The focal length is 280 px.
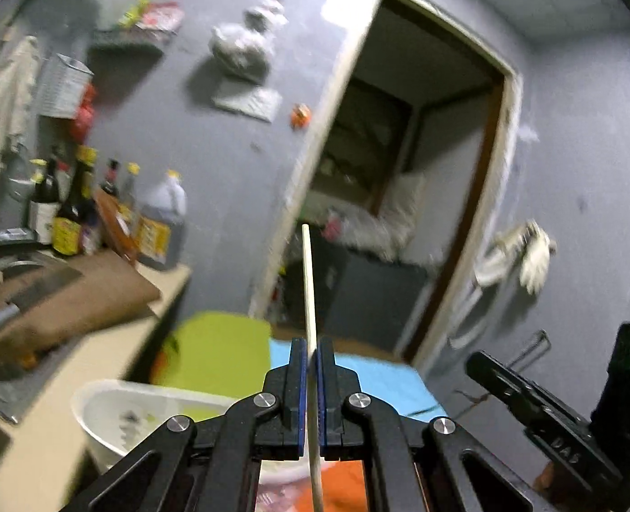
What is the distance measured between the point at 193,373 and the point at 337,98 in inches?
30.63

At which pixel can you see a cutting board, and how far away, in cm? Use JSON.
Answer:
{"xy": [77, 294], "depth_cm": 33.5}

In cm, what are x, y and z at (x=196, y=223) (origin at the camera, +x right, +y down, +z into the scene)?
(-32.7, -9.5, 71.9)

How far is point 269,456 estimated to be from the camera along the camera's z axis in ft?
0.20

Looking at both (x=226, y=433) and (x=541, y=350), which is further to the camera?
(x=541, y=350)

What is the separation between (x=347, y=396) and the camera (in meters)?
0.08

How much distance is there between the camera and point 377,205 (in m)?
2.09

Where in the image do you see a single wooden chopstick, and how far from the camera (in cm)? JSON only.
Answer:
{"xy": [308, 281], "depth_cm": 14.3}

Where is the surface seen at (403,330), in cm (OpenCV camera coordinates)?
(48.3, 40.1, 142.4)

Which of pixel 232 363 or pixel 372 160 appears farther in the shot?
pixel 372 160

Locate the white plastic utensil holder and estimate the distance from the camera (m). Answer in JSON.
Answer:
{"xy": [126, 414], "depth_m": 0.144}

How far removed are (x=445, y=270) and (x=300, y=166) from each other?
0.73 meters

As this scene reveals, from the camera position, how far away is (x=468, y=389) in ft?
2.86

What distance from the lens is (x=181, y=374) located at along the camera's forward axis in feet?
1.07

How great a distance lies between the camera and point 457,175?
135.1 centimetres

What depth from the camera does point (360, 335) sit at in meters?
1.35

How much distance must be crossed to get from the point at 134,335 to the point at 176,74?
698 millimetres

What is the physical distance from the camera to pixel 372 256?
132.7 centimetres

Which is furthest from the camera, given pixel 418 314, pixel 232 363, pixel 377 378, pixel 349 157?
pixel 349 157

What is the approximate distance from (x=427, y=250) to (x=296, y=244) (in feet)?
3.13
